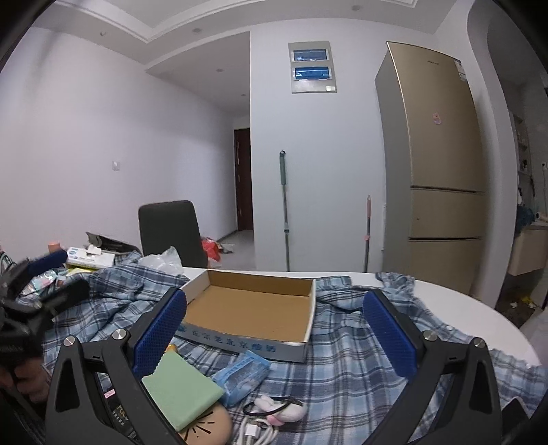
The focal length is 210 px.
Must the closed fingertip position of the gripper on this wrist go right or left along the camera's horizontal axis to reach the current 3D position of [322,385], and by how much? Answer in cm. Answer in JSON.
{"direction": "right", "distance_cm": 5.8}

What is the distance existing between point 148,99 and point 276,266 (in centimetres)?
225.3

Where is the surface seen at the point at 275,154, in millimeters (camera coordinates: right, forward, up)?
(22, 1420, 524)

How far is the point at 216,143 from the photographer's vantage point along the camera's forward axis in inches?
135.01

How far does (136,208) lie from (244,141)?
9.443 feet

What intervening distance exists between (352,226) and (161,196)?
204.9 cm

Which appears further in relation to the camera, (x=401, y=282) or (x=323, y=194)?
(x=323, y=194)

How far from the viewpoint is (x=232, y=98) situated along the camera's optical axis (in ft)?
9.827

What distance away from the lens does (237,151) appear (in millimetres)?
4147

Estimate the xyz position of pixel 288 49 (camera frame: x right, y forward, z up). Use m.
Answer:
(0.127, 1.205, 1.414)

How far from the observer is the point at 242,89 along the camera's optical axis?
268.8 centimetres

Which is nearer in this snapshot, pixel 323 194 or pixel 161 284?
pixel 161 284

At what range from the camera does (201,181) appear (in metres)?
3.048

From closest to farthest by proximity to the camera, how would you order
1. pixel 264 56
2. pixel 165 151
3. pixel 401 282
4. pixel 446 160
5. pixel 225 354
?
1. pixel 225 354
2. pixel 401 282
3. pixel 446 160
4. pixel 264 56
5. pixel 165 151

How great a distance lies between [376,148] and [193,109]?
2642mm

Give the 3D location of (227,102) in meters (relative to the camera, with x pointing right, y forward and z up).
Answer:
(-0.796, 3.147, 2.213)

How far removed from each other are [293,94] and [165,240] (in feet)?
4.262

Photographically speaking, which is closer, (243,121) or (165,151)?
(165,151)

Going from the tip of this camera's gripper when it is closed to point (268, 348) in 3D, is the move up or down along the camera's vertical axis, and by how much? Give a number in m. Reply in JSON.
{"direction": "down", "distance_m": 0.117}

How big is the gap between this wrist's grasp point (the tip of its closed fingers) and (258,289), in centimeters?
31.5

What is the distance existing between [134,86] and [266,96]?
149.8 centimetres

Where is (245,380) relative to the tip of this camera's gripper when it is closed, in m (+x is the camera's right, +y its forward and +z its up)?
(-0.032, 0.061, -0.133)

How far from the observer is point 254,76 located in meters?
1.318

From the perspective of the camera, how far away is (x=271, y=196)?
4.868 feet

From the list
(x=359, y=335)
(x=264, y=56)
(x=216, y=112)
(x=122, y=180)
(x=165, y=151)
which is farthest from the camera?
(x=216, y=112)

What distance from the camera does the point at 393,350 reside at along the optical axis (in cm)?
6.8

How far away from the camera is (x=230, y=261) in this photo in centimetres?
276.7
